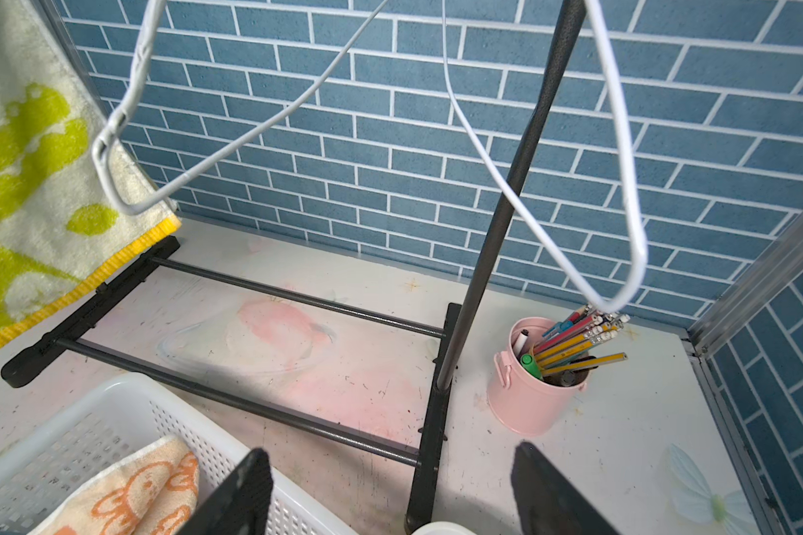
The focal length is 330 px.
The gripper needs to line up with the basket @ (x=131, y=410); what side-to-side move does that take?
Left: 28.4 cm

From fingertips to the yellow towel @ (x=125, y=512), what's the distance?
Around 32.7 cm

Suppose you drive the end effector forward by 9.1 cm. Would you still come up short of the basket @ (x=131, y=410)? Yes or no?
Yes

